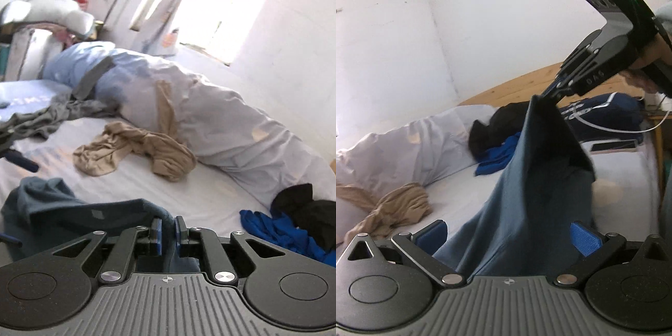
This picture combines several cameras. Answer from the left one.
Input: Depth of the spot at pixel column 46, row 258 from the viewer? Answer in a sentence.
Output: Along the camera's viewing axis, the spot at pixel column 46, row 258 is 5.7 cm out.
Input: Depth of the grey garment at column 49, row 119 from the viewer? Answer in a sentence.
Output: Along the camera's viewing axis, the grey garment at column 49, row 119 is 47.7 cm out.
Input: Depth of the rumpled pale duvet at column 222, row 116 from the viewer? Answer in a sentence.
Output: Along the camera's viewing axis, the rumpled pale duvet at column 222, row 116 is 68.9 cm out.
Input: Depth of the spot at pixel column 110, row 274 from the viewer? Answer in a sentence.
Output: Along the camera's viewing axis, the spot at pixel column 110, row 274 is 5.5 cm out.
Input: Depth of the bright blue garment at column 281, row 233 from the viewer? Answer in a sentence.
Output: Along the camera's viewing axis, the bright blue garment at column 281, row 233 is 55.5 cm out.
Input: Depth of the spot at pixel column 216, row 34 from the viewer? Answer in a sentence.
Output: Along the camera's viewing axis, the spot at pixel column 216, row 34 is 113.5 cm out.
